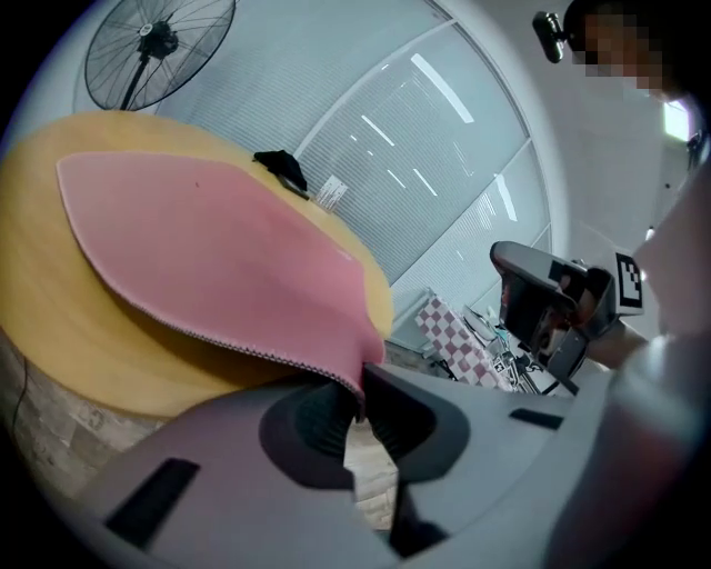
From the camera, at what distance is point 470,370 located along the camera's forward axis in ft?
2.712

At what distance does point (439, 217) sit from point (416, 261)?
369 millimetres

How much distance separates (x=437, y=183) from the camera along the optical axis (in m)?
0.921

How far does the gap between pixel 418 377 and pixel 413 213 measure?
3.722 ft

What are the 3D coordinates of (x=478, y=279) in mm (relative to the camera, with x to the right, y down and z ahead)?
(1250, -68, 1486)

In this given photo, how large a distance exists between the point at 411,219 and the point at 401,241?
0.167m

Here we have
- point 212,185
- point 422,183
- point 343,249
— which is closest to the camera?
point 212,185

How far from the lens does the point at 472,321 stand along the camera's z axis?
1.221 metres

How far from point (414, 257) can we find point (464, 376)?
0.880 m

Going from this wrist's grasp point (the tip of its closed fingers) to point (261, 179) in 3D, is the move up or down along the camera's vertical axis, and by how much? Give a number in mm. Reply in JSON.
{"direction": "up", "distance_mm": 351}

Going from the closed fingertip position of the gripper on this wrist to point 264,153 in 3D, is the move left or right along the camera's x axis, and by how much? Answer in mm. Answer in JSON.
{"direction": "left", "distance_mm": 385}

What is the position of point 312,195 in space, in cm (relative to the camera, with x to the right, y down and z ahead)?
(-22.8, -48.9, 82.1)

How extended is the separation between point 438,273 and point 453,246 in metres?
0.267

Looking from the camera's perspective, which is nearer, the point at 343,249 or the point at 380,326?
the point at 380,326

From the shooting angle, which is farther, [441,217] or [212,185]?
[441,217]

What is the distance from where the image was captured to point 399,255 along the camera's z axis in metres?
1.189

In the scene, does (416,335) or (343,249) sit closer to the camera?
(343,249)

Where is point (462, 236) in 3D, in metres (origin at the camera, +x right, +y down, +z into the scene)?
(0.851, -0.398, 1.172)

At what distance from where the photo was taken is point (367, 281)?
0.363m

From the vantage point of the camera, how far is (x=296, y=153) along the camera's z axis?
0.711m

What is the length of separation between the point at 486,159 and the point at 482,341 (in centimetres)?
137.8

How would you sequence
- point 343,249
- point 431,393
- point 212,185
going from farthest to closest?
1. point 343,249
2. point 212,185
3. point 431,393

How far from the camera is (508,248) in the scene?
13.9 centimetres

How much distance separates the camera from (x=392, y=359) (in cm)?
152.8

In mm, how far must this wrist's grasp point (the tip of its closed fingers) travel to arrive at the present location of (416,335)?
1792

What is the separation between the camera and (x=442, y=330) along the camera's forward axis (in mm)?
1082

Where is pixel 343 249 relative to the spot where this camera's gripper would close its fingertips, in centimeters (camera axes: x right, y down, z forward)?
(-3.6, -14.3, 29.4)
